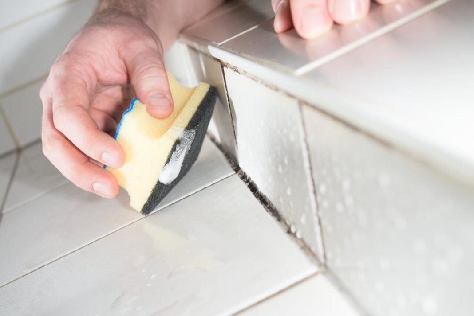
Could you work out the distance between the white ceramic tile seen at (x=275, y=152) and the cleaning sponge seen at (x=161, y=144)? 84 mm.
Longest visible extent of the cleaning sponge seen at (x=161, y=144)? 93 mm.
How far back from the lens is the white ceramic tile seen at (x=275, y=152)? 373 mm.
